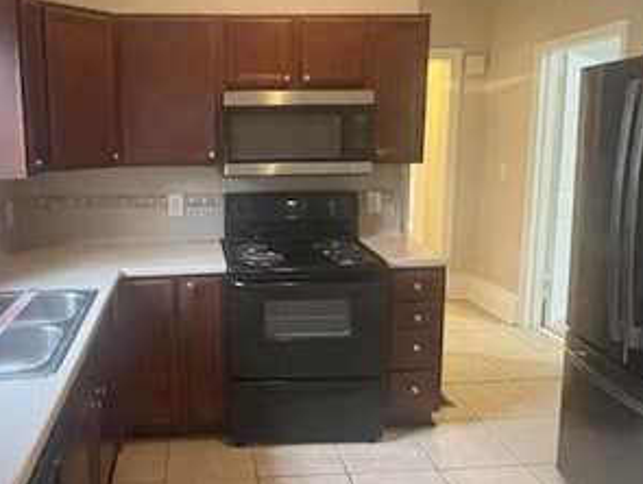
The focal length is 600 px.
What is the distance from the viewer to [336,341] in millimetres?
2932

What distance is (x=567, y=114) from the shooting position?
174 inches

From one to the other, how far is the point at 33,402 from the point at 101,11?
2.22 metres

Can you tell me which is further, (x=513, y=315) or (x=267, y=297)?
(x=513, y=315)

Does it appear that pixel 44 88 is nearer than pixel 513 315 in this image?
Yes

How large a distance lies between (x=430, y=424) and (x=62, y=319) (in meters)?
2.06

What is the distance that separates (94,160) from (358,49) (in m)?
1.48

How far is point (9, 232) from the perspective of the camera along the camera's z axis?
2.98 meters

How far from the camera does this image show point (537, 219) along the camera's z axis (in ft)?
14.9

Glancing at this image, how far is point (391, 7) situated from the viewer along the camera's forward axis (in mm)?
3432

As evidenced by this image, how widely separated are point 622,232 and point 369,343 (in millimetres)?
1197

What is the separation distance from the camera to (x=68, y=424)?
5.27 ft

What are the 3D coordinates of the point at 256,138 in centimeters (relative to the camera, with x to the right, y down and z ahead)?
(-36, -54, 306)

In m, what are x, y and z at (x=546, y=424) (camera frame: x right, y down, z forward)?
(1.12, 0.94, 3.42)

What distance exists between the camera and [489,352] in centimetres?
436

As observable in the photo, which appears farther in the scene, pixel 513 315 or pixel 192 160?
pixel 513 315

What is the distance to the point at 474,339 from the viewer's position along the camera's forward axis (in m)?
4.58

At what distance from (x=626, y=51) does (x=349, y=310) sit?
7.37ft

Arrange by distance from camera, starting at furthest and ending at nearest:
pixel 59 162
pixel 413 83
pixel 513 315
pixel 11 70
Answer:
pixel 513 315
pixel 413 83
pixel 59 162
pixel 11 70

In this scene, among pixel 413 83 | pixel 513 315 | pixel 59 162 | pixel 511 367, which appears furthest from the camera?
pixel 513 315

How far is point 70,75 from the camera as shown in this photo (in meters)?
2.67

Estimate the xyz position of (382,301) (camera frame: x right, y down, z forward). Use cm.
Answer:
(26, 28, 294)

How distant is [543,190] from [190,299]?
2.78m
